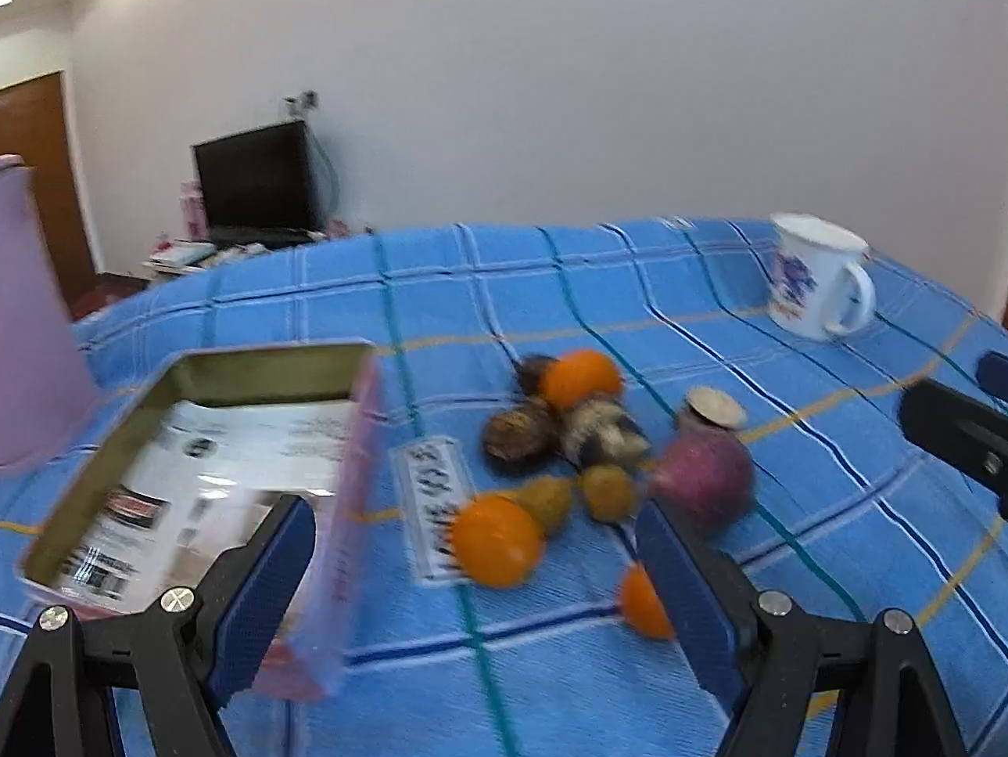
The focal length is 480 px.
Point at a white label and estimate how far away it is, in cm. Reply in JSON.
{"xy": [430, 474], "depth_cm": 25.0}
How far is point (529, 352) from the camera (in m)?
0.356
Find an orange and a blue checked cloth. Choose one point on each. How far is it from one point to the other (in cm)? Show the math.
Orange: at (496, 537), depth ~ 18.2 cm
Blue checked cloth: at (517, 717), depth ~ 13.4 cm
Difference in the image plane ~ 5.4 cm
Depth difference = 18.2 - 13.4 = 4.8 cm
Total distance = sqrt(difference in the image plane**2 + depth difference**2) = sqrt(5.4**2 + 4.8**2) = 7.2 cm
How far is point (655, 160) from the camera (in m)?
1.182
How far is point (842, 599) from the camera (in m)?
0.149
